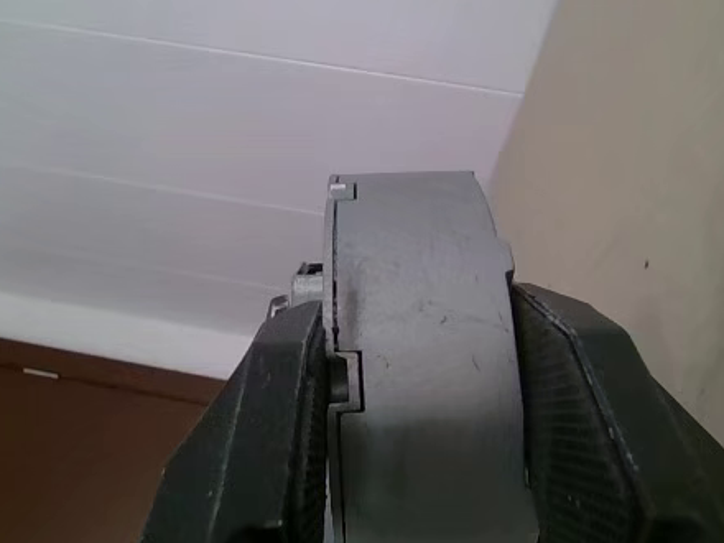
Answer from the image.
<question>Length of the straight line joining the surface at <433, 445> and the puck seen at <425, 403> in cm?</question>
<answer>0.5 centimeters</answer>
<question>Length of the straight line joining the surface at <260, 56> and the surface at <267, 369>?
[A] 81.8 centimeters
[B] 115.5 centimeters</question>
<answer>A</answer>
<question>Length of the straight line joining the surface at <431, 499> and the surface at <476, 338> in cm?</question>
<answer>2.2 centimeters</answer>
